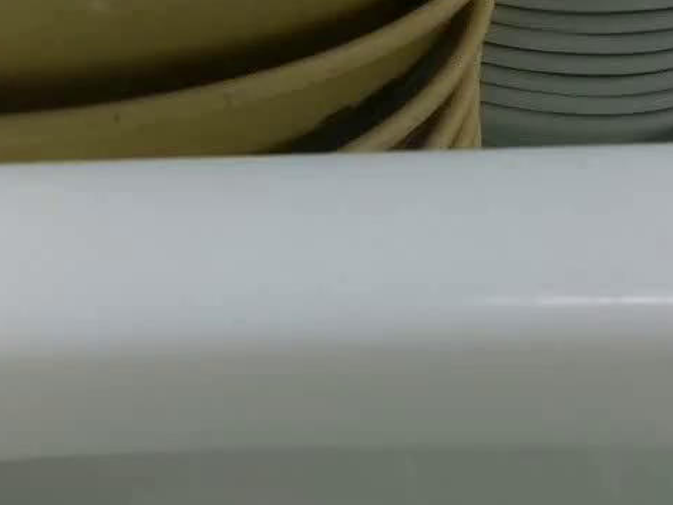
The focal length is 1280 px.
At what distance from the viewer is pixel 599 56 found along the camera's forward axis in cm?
36.2

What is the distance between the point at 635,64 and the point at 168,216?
0.834 ft

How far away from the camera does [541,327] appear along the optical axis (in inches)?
5.02

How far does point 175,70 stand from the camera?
164 mm

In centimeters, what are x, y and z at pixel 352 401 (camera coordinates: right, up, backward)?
(0.2, -1.5, -13.2)

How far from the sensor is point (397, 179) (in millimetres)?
138

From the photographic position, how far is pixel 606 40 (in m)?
0.358

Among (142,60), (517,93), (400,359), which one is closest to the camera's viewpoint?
(400,359)

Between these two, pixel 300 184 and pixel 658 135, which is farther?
pixel 658 135

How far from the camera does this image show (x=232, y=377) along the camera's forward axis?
0.128 metres

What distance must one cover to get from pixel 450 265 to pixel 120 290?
0.033m

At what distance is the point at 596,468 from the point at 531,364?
0.023m

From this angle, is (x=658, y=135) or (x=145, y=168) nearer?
(x=145, y=168)

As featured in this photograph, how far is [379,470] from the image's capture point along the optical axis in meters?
0.147

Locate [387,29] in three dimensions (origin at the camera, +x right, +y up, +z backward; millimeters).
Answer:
(7, 32, -186)

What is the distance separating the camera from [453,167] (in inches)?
5.50

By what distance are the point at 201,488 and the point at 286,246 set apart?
0.112 ft

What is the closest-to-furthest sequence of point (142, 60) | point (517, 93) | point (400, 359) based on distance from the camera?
point (400, 359) → point (142, 60) → point (517, 93)

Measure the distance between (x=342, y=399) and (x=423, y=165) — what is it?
27 mm

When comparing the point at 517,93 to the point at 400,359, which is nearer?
the point at 400,359

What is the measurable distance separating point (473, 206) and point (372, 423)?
0.025 m

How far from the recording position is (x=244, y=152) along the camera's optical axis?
17.7 centimetres

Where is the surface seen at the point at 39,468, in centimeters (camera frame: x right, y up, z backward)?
(-3.3, -2.4, -14.0)
